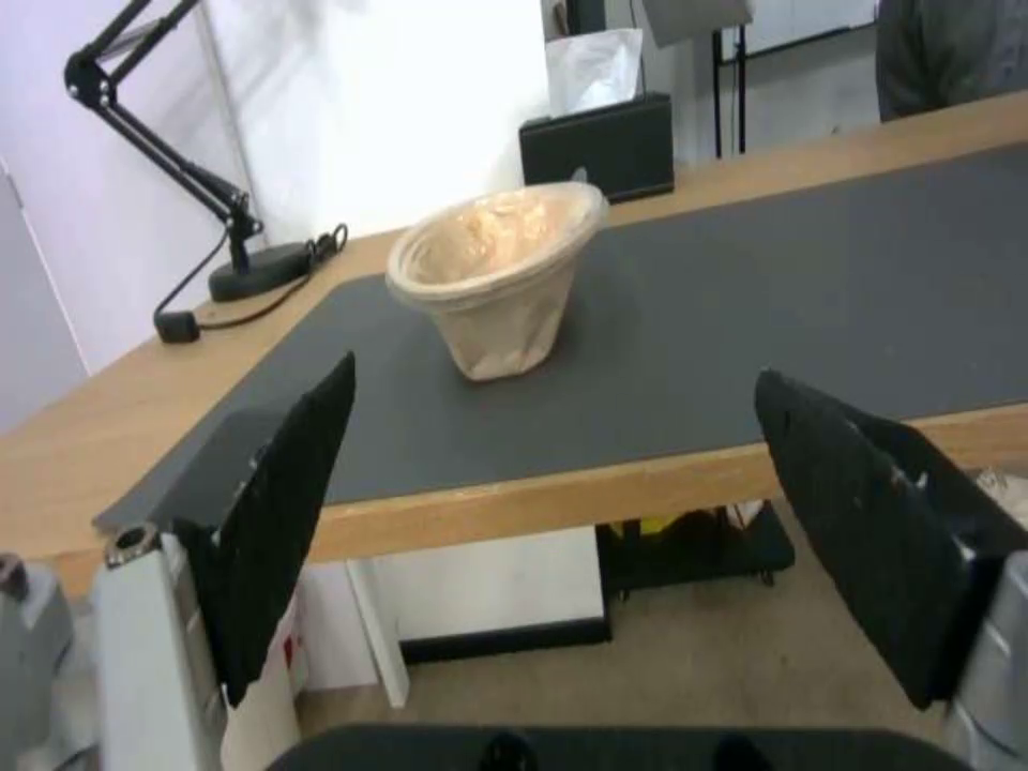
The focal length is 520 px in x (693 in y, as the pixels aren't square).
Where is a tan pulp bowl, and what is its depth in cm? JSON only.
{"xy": [499, 273], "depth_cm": 28.5}
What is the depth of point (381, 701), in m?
1.198
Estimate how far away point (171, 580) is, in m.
0.070
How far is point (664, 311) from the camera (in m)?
0.389
